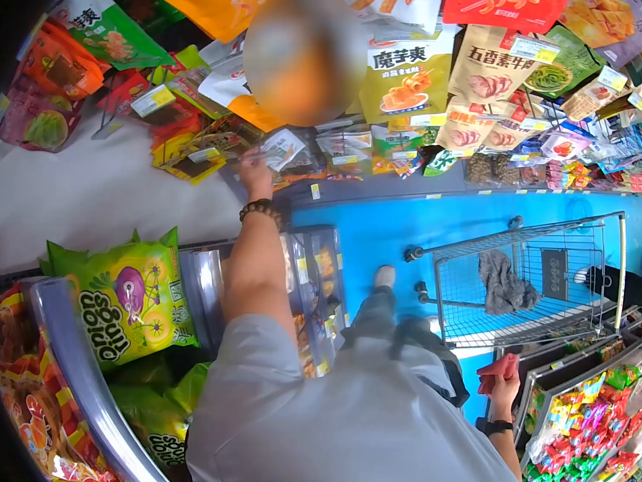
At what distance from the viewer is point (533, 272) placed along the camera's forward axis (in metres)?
0.92

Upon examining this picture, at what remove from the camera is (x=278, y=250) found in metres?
0.48

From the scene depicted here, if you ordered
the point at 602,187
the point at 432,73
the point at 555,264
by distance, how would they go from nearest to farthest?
the point at 432,73, the point at 555,264, the point at 602,187

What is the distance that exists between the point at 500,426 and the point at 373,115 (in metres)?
0.79

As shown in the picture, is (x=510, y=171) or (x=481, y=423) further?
(x=510, y=171)

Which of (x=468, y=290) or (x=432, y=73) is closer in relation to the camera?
(x=432, y=73)

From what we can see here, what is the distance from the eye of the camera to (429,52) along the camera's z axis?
0.30 meters

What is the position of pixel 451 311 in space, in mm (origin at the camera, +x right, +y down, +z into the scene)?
(584, 324, 1041)

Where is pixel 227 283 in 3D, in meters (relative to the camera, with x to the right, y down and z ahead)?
(-0.152, 0.067, 0.398)

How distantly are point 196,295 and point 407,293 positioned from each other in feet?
4.54

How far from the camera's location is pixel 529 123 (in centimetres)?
44.1

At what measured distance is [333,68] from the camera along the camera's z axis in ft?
1.63

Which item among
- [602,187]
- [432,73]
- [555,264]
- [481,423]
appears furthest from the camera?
[602,187]

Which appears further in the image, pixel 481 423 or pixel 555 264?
pixel 555 264

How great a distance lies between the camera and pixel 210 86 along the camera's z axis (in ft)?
1.09

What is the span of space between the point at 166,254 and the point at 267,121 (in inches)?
13.78

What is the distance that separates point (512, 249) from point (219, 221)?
1.43 meters

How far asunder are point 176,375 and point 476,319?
1.14 m

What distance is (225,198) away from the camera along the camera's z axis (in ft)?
3.96

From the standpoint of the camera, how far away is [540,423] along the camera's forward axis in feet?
2.28

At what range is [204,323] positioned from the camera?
361 millimetres

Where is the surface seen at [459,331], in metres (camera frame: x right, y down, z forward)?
(0.571, 0.388, 0.934)

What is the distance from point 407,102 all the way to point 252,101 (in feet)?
0.96
